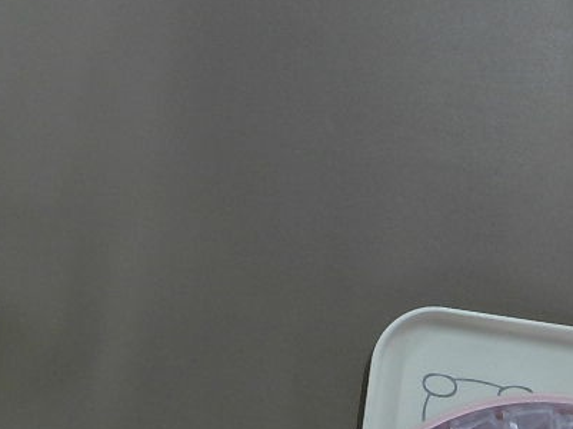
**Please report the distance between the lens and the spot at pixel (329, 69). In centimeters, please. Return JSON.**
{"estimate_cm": 39.6}

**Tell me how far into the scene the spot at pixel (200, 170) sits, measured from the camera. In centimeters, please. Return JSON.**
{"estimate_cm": 39.8}

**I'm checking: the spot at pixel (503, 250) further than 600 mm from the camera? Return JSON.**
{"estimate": false}

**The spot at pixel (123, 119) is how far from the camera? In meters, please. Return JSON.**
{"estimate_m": 0.410}

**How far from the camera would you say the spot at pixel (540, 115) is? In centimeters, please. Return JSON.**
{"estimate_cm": 37.3}

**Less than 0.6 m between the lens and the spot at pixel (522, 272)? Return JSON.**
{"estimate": true}

